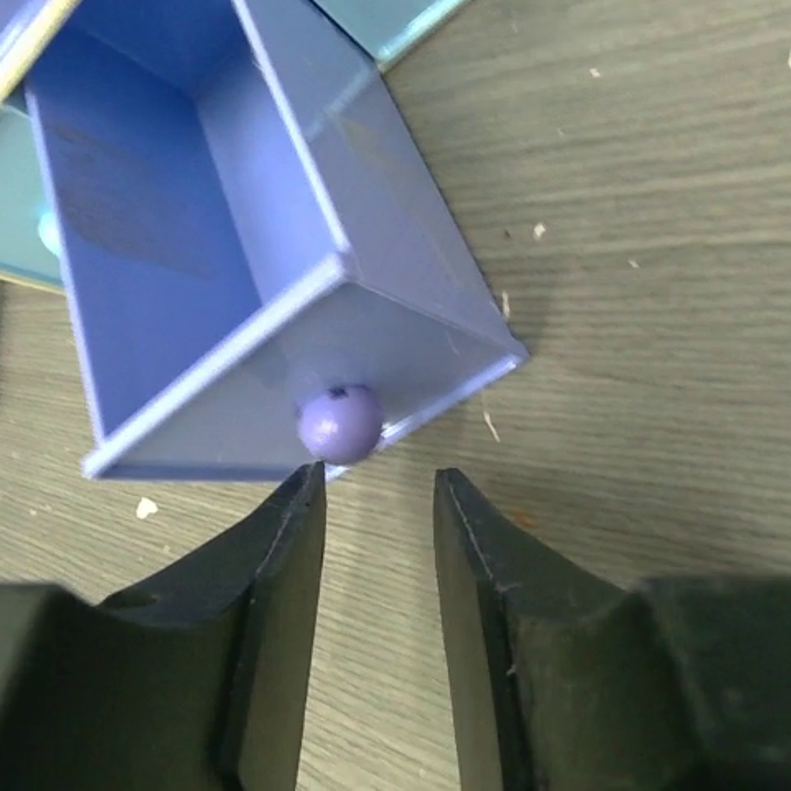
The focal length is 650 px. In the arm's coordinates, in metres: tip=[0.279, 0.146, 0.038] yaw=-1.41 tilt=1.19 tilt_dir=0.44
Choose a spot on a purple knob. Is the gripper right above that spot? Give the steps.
Purple knob: pixel (341, 424)
Spot straight below the gripper: (377, 480)
Error right in the picture ≈ 0.001 m
Error up in the picture ≈ 0.010 m
Picture right, in the arm's axes = (cos(yaw), sin(yaw)) = (cos(-1.41), sin(-1.41)) = (0.160, -0.987)
Picture up, in the arm's axes = (-sin(yaw), cos(yaw)) = (0.987, 0.160)
Move = error right × picture right + error up × picture up = 0.001 × (0.160, -0.987) + 0.010 × (0.987, 0.160) = (0.010, 0.001) m
Goal = tip + move = (0.279, 0.146) + (0.010, 0.001) = (0.289, 0.147) m
Length of the move = √(0.010² + 0.001²) = 0.010 m
Lined up (within 0.02 m)? 0.010 < 0.02, so yes
